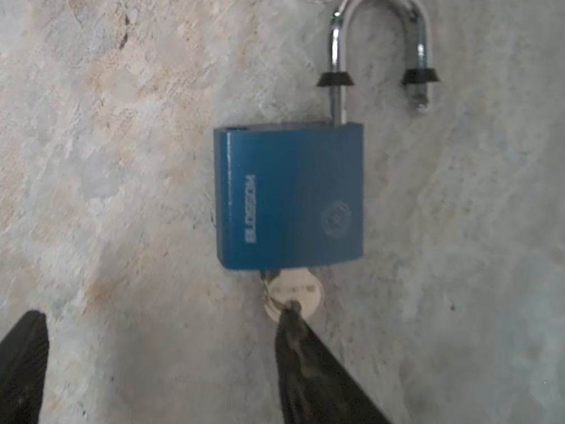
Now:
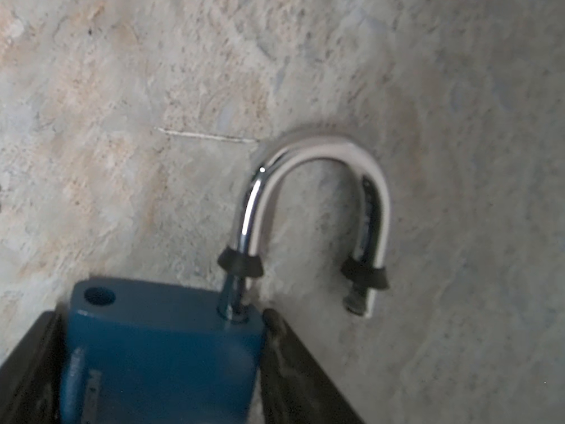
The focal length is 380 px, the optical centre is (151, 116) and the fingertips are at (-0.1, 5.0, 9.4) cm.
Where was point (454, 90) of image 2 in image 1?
out of view
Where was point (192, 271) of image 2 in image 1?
[270, 102]
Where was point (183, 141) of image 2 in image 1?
out of view
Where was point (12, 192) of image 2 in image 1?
[137, 25]
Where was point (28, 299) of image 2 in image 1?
[141, 116]
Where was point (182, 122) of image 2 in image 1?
out of view
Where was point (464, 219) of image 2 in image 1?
[466, 77]
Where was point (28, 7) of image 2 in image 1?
out of view
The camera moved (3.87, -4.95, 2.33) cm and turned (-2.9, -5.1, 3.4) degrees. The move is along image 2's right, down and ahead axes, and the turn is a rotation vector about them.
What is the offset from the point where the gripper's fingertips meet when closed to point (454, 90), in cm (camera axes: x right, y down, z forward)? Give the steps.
In image 1: out of view, so can't triangulate
Estimated depth ~ 9.1 cm
Right of the camera = (x - centre x) * depth / focal length = (454 - 151) * 9.1 / 380 = 7.3 cm
Down from the camera = (y - centre y) * depth / focal length = (90 - 116) * 9.1 / 380 = -0.6 cm
From the fingertips = (right, down, depth) - fingertips = (7.3, -0.6, 9.1) - (-0.1, 5.0, 9.4) = (7.4, -5.6, -0.3) cm
Between the fingers? no
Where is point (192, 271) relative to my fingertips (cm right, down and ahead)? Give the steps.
In image 1: (270, 102)
Lens distortion: small
Without the rotation = (270, 102) rotated by (2.9, 5.1, -3.4) degrees = (307, 74)
Disparity in y = 74 - 271 = -197 px
Pixels from centre = 74 - 116 = -42 px
Depth = (focal length * move down - pixels from centre * move ahead) / disparity = (380 * (-4.95) - (-42) * 2.33) / (-197) = (-1881 - (-97.86)) / (-197) = -1783.14 / (-197) = 9.1 cm
Right of the camera ~ 1.0 cm
Down from the camera ~ 3.4 cm
From the fingertips = (right, down, depth) - fingertips = (1.0, 3.4, 9.1) - (-0.1, 5.0, 9.4) = (1.1, -1.6, -0.3) cm
Between the fingers? maybe
